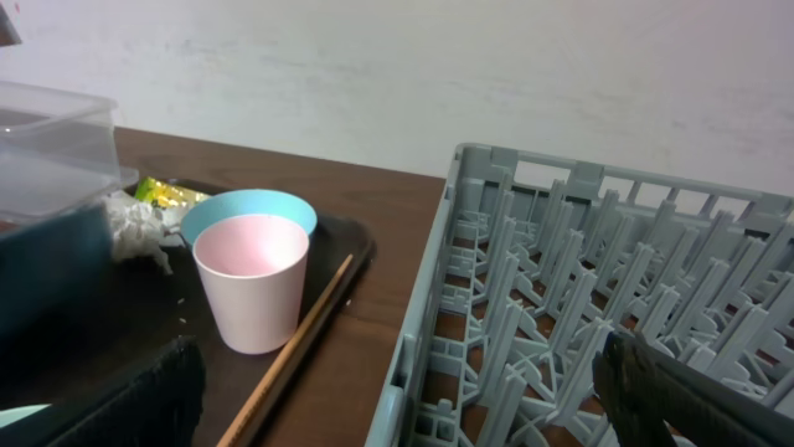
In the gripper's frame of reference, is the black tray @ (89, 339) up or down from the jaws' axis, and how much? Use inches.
down by 5.0 inches
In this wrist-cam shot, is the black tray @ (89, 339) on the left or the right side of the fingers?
left
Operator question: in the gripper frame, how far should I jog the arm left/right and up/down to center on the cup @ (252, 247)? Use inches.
left by 4.2 inches and down by 2.9 inches
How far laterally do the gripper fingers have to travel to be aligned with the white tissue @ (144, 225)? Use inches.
left by 9.2 inches
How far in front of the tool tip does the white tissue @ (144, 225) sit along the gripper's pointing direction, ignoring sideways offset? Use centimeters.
~26.3 centimeters
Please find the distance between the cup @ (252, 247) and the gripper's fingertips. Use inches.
~9.3 inches
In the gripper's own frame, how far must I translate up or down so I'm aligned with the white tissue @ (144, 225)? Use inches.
down by 3.4 inches
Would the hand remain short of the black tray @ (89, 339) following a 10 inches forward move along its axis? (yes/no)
no
